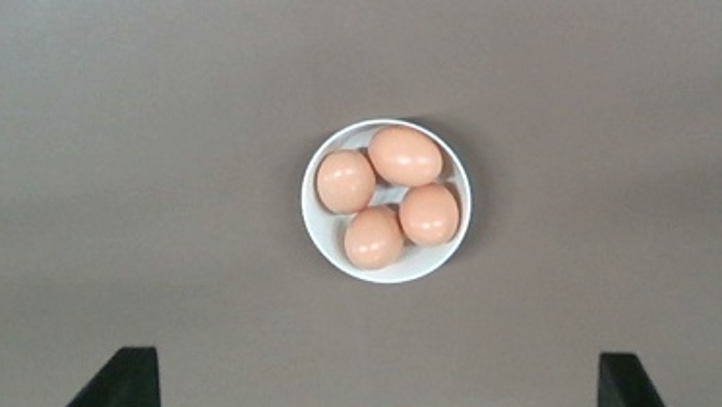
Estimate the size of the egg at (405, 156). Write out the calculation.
Physical size: about 5.2 cm
Opposite edges: (368, 156), (442, 156)
Size in the image = 442 - 368 = 74 px
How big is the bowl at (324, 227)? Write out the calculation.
Physical size: about 12.1 cm
Opposite edges: (302, 200), (471, 200)
Size in the image = 471 - 302 = 169 px
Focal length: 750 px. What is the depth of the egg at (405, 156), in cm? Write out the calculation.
Distance = focal length * physical size / size in the image = 750 * 5.2 / 74 = 52.7 cm
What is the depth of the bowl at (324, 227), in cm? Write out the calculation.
Distance = focal length * physical size / size in the image = 750 * 12.1 / 169 = 53.7 cm
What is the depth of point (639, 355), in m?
0.59
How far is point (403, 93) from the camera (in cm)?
56.0
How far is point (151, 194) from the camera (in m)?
0.58
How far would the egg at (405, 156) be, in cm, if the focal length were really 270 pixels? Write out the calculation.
Distance = focal length * physical size / size in the image = 270 * 5.2 / 74 = 19.0 cm
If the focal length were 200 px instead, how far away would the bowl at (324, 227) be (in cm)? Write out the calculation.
Distance = focal length * physical size / size in the image = 200 * 12.1 / 169 = 14.3 cm
